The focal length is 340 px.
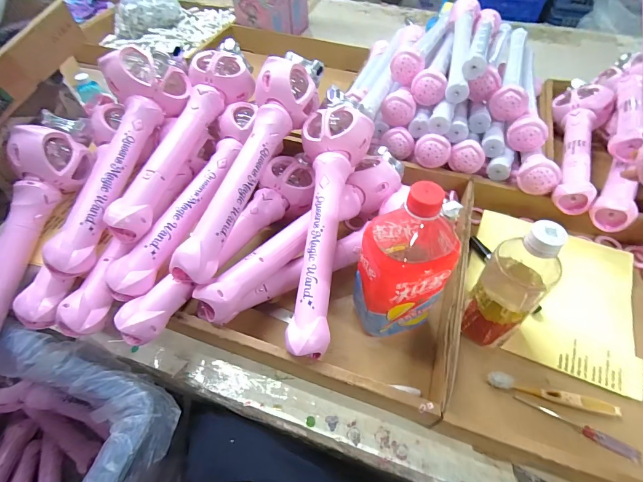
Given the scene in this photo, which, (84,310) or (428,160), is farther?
(428,160)

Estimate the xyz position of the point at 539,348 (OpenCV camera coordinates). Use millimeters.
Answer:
(272, 135, 429)

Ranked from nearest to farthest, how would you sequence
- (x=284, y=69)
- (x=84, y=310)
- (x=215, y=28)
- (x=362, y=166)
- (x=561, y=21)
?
(x=84, y=310) → (x=284, y=69) → (x=362, y=166) → (x=215, y=28) → (x=561, y=21)

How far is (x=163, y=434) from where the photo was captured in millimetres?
394

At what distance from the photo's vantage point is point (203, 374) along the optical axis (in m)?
0.42

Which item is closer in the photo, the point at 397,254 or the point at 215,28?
the point at 397,254

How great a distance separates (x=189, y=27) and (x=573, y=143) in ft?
3.19

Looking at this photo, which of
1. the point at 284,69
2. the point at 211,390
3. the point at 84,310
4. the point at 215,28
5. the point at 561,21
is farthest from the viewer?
the point at 561,21

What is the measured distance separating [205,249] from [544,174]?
1.564 feet

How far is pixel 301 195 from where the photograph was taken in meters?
0.52

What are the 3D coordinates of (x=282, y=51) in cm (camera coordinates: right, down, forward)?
(-10.4, -50.0, 90.9)

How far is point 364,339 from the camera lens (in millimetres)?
439

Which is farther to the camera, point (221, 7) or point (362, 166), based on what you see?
point (221, 7)

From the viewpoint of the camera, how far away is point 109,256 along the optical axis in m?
0.41

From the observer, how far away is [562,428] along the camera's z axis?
376 mm

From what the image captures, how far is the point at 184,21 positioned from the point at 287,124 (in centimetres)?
77.4

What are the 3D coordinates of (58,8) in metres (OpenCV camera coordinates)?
(-0.366, -0.323, 0.478)

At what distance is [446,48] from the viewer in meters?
0.64

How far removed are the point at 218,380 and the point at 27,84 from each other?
0.48m

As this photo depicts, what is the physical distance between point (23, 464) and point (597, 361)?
94.4 centimetres

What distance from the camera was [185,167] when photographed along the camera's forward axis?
0.51 m

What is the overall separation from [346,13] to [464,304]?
3.265 feet

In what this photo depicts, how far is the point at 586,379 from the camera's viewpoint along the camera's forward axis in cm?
40.3
